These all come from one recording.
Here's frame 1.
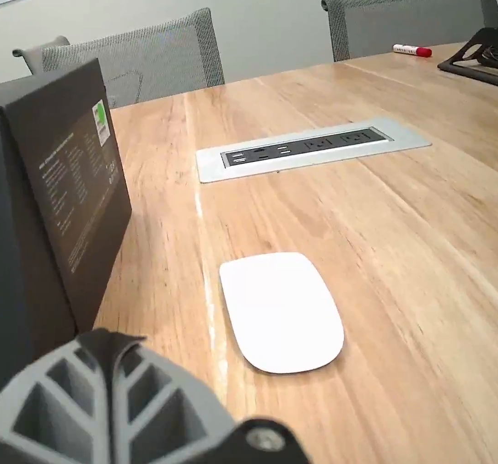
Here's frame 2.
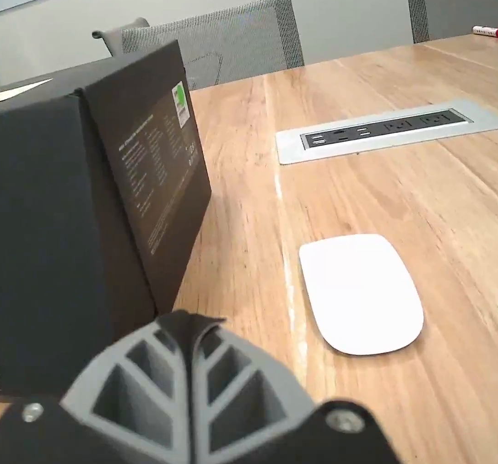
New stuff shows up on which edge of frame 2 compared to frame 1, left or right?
left
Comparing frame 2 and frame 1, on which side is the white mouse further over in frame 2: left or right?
right
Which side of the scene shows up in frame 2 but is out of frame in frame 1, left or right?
left
